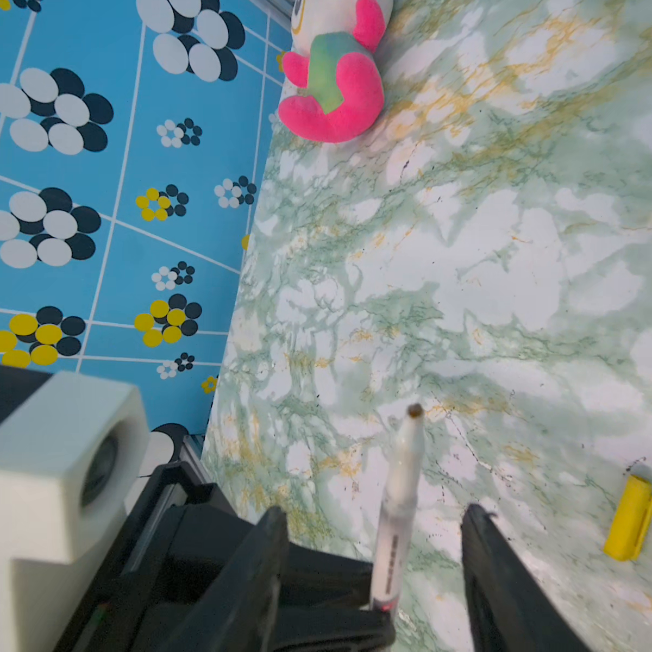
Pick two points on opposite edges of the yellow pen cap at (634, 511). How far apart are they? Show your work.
True size ≈ 4.2 cm
Edge pixels: (618, 560), (646, 479)
Size in pixels = √((646 − 618)² + (560 − 479)²) = 86 px
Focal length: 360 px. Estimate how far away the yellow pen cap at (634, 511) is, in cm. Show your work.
Depth = focal length × true size / size in pixels = 360 × 4.2 / 86 = 17.6 cm
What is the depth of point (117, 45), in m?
0.493
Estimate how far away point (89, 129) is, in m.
0.493
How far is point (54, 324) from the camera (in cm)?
51.3
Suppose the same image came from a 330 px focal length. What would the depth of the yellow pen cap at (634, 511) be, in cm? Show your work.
Depth = focal length × true size / size in pixels = 330 × 4.2 / 86 = 16.1 cm
